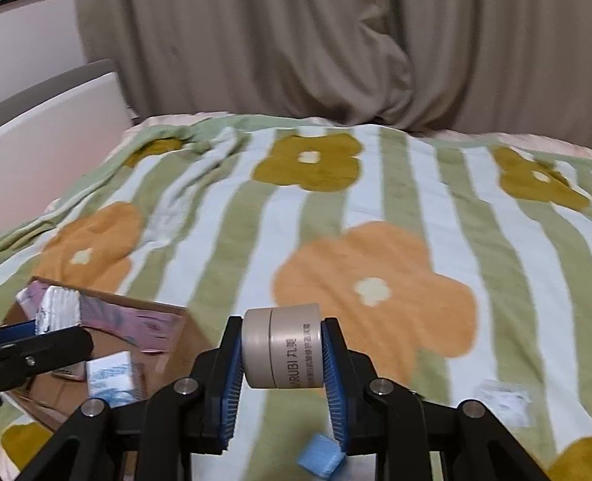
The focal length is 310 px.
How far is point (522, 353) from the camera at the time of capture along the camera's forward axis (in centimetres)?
28.6

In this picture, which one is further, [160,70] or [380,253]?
[160,70]

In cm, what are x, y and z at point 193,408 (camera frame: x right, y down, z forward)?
(-2.6, 4.4, 6.9)

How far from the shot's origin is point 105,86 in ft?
2.723

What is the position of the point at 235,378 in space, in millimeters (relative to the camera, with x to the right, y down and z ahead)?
(-18, 42, 87)

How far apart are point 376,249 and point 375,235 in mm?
28

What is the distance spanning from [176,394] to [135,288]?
0.455 meters

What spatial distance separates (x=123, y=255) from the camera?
0.529m

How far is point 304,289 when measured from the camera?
0.411 meters

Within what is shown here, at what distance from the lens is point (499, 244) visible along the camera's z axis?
15.98 inches

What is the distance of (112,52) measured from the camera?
911 mm

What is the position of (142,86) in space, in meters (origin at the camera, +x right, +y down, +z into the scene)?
(-0.607, -0.628, 1.034)

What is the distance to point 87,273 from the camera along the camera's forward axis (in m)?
0.479

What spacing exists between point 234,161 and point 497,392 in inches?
28.18

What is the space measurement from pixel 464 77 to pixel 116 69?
124.7cm

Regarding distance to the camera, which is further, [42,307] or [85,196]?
[85,196]

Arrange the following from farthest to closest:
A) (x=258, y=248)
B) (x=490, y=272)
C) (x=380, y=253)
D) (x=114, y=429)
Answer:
1. (x=258, y=248)
2. (x=380, y=253)
3. (x=490, y=272)
4. (x=114, y=429)

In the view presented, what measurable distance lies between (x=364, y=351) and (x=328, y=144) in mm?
535

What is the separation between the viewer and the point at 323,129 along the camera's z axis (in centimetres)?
79.0

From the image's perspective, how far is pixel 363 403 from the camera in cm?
7.3

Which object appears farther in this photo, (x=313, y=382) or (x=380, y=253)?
(x=380, y=253)

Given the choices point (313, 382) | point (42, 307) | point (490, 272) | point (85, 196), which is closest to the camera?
point (313, 382)

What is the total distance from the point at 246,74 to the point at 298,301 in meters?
0.810
